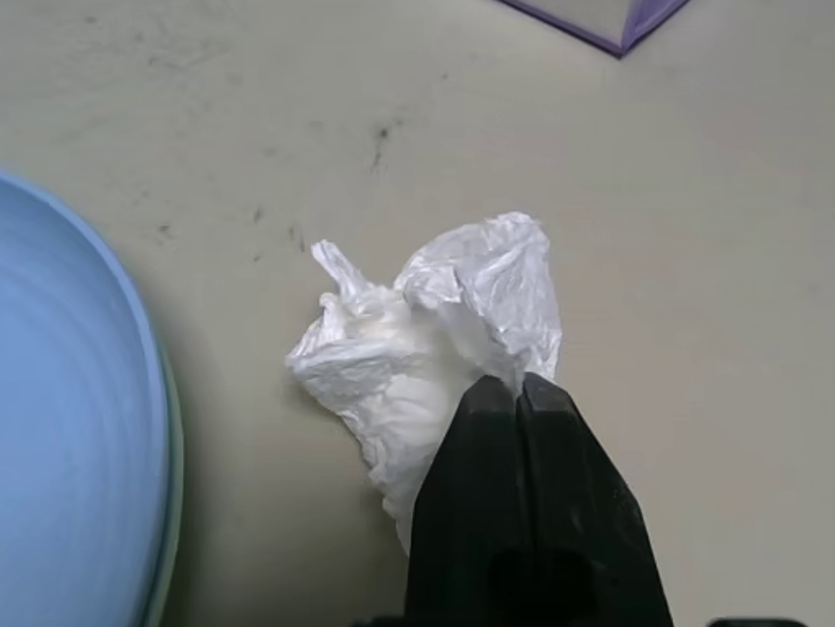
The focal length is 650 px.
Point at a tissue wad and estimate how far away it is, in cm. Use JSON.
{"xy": [433, 331], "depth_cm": 12.6}
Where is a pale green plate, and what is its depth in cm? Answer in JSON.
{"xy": [149, 619], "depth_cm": 11.9}
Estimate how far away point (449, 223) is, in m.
0.190
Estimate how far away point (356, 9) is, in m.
0.246
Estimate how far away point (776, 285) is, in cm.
17.9
